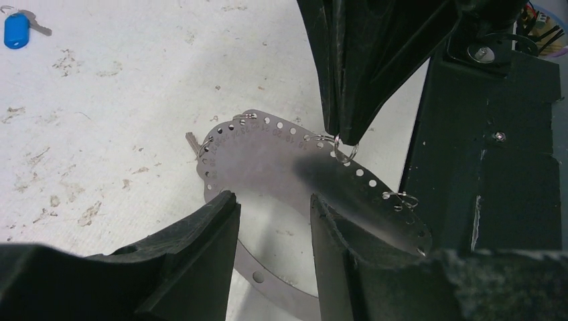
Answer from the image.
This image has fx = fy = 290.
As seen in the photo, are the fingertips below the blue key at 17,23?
Yes.
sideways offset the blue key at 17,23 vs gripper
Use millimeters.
Around 280 millimeters left.
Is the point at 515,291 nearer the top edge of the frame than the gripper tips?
No.
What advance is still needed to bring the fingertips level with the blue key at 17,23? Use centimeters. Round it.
22 centimeters in the pointing direction.
